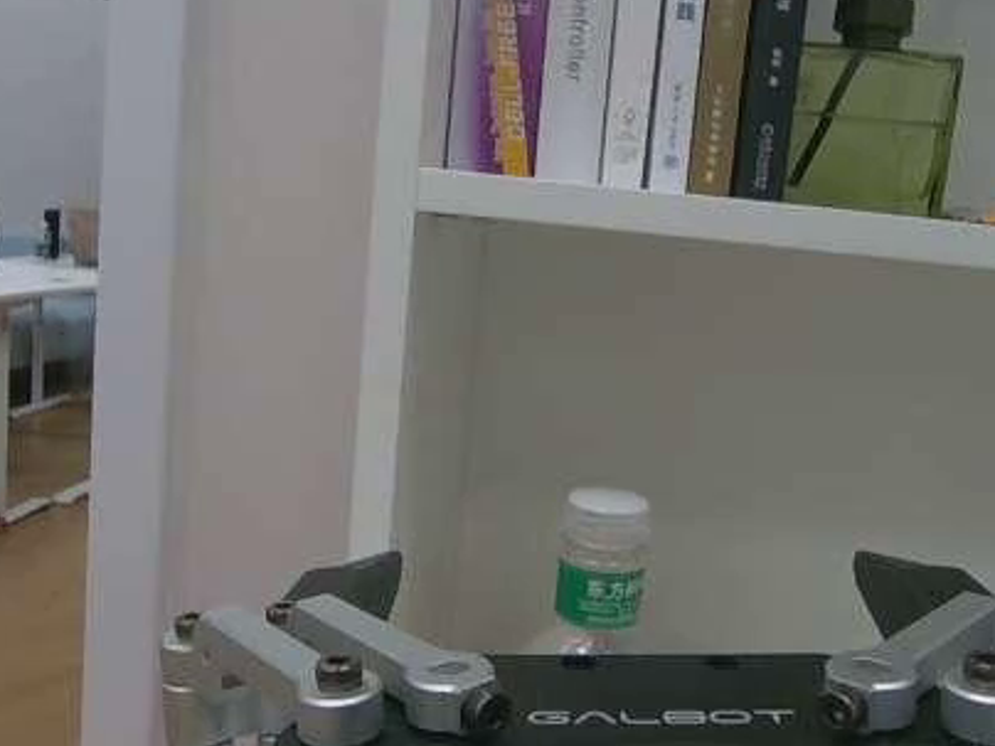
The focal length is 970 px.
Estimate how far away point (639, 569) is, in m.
0.454
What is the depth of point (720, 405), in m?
0.656
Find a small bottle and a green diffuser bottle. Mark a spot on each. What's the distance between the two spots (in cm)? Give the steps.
Small bottle: at (607, 533), depth ≈ 44.1 cm
Green diffuser bottle: at (868, 151), depth ≈ 50.9 cm
Difference in the image plane ≈ 23.3 cm
Depth difference = 50.9 - 44.1 = 6.8 cm
Total distance = √(difference in the image plane² + depth difference²) = √(23.3² + 6.8²) = 24.3 cm
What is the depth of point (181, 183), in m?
0.650
